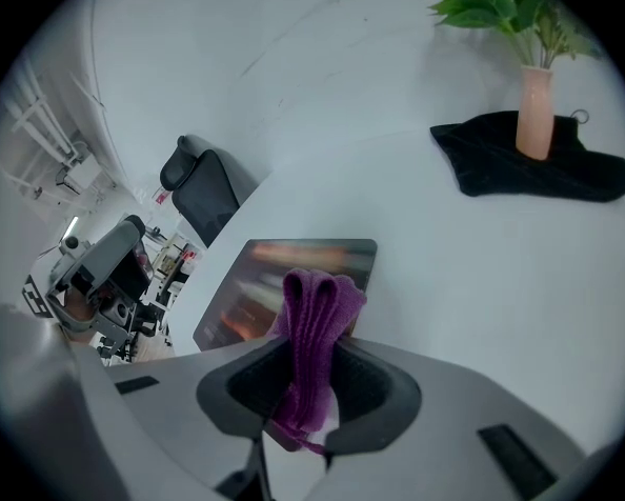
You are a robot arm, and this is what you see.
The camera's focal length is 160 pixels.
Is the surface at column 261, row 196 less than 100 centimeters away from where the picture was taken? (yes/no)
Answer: yes
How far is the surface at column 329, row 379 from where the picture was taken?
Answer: around 8.9 centimeters
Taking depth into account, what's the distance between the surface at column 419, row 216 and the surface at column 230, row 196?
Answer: around 74.0 centimeters
